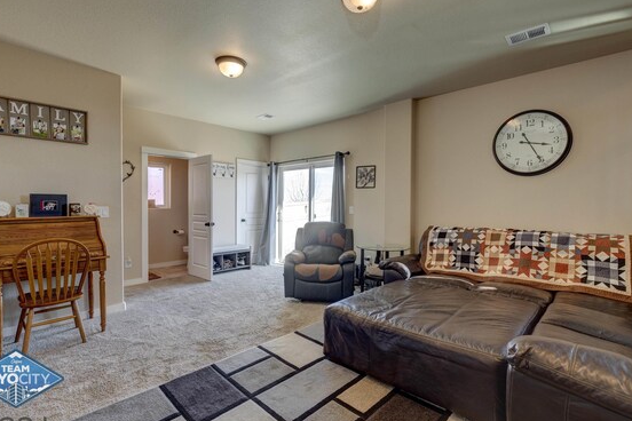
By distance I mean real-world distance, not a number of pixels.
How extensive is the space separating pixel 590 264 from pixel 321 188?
3.78 m

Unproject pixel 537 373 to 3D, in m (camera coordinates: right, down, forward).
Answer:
(0.95, 0.70, 1.31)

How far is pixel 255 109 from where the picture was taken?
178 inches

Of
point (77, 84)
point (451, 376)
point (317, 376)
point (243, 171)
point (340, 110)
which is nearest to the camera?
point (451, 376)

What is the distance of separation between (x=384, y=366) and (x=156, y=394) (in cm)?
147

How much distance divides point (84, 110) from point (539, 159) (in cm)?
478

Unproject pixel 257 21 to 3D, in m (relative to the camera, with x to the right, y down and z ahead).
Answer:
(-0.46, -1.46, 2.34)

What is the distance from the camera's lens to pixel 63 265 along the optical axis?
106 inches

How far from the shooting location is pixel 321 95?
13.0 feet

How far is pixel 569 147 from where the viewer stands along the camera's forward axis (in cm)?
304

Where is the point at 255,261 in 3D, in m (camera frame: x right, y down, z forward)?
(-1.21, 1.02, 6.01)

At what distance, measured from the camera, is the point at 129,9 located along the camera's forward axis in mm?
2208

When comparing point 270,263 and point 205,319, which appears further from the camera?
point 270,263

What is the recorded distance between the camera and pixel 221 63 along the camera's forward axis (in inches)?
115

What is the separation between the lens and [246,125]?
546cm

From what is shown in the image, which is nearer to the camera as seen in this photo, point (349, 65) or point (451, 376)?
point (451, 376)

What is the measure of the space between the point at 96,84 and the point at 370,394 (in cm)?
389

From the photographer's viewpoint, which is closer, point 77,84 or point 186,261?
point 77,84

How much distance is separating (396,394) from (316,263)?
213cm

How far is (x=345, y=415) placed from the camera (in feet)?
5.66

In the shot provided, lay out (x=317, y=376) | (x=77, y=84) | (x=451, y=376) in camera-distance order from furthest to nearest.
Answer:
1. (x=77, y=84)
2. (x=317, y=376)
3. (x=451, y=376)

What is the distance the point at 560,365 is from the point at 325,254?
3.06m

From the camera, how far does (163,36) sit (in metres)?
2.56
